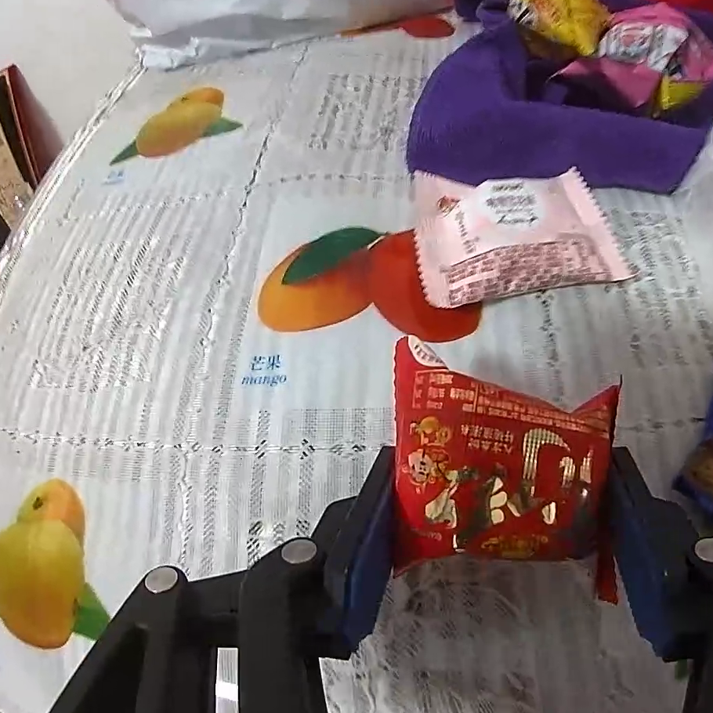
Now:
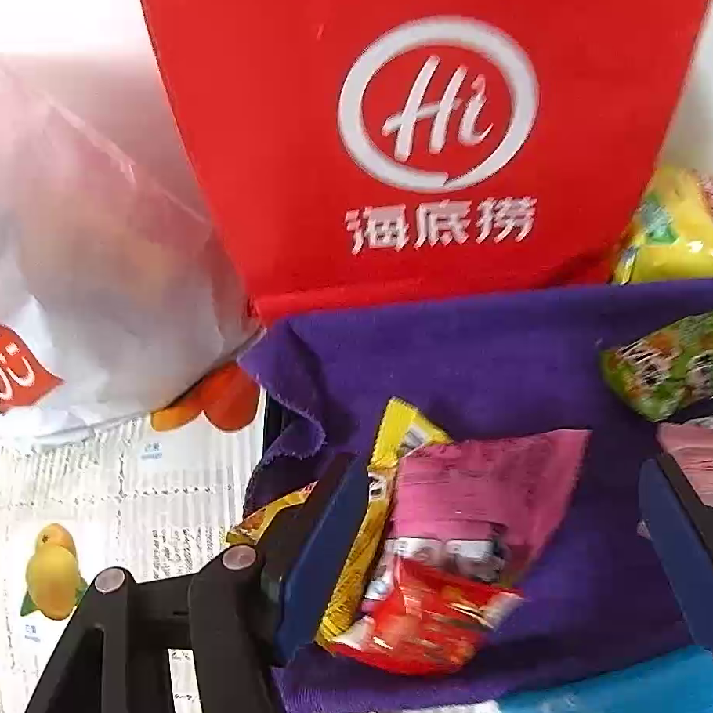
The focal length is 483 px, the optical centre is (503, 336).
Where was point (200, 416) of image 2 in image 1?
[398, 30]
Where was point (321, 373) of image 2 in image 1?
hidden
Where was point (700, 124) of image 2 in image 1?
out of view
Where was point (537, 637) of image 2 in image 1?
out of view
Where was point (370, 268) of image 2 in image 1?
out of view
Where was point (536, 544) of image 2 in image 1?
out of view
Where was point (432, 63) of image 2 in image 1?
out of view
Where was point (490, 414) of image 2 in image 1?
hidden
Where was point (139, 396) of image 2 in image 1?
out of view
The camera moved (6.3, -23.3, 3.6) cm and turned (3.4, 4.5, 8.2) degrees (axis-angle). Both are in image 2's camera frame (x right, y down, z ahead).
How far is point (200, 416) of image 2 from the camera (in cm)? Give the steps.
In image 1: (398, 30)
Lens distortion: too large to triangulate
Depth ≈ 25.5 cm
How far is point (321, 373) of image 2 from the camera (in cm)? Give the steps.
In image 1: hidden, so can't triangulate
Depth ≈ 27.0 cm
